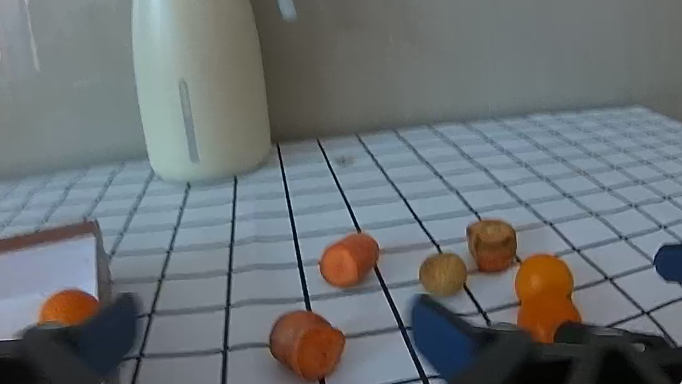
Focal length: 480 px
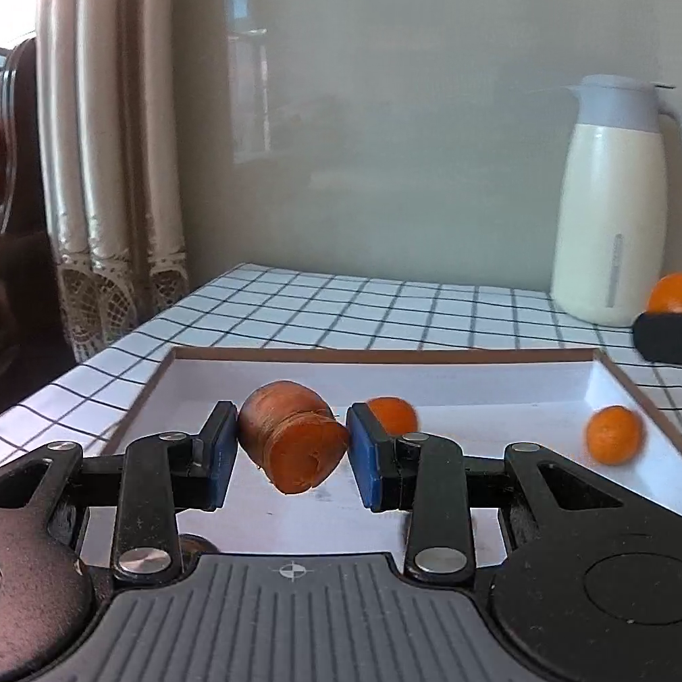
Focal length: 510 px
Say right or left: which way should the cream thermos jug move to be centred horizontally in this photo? left
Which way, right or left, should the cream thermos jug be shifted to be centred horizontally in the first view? right
